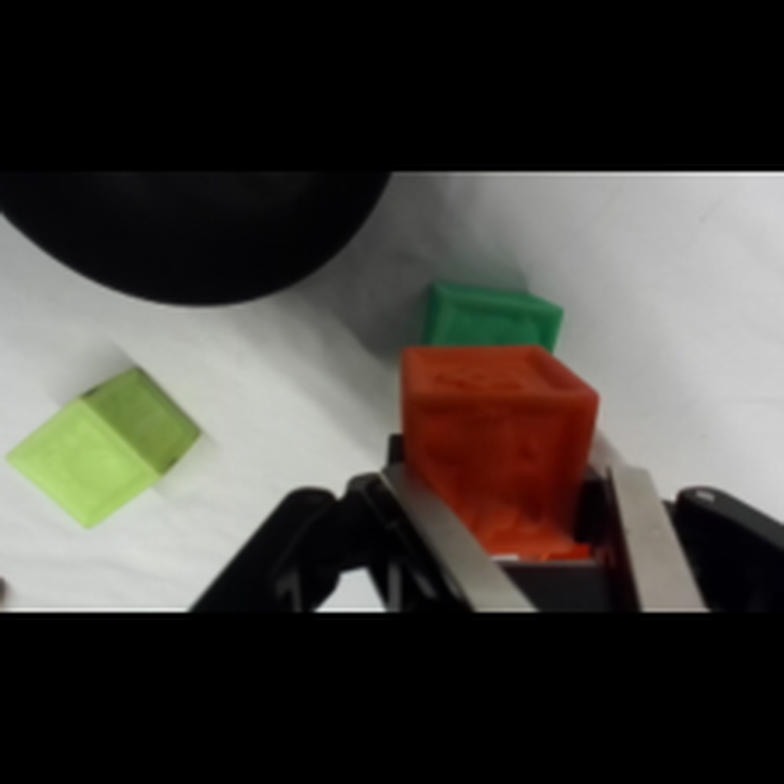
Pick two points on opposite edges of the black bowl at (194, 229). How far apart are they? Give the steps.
Actual span ≈ 12.3 cm
Edges: (33, 238), (348, 238)
Span in pixels = 348 - 33 = 315 px
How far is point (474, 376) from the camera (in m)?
0.128
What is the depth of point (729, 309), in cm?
24.0
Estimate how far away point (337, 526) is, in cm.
10.5
